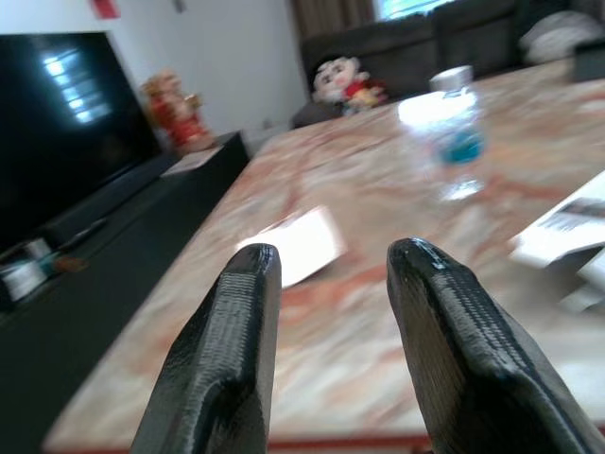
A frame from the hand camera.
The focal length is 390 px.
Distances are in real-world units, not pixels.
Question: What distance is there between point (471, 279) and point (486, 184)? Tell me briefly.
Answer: 42.6 centimetres

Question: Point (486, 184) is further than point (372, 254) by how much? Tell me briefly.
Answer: Looks like 6.0 centimetres.

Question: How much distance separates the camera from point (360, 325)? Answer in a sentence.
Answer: I'd estimate 30.9 centimetres.

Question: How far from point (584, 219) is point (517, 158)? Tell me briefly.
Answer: Approximately 22.2 centimetres.

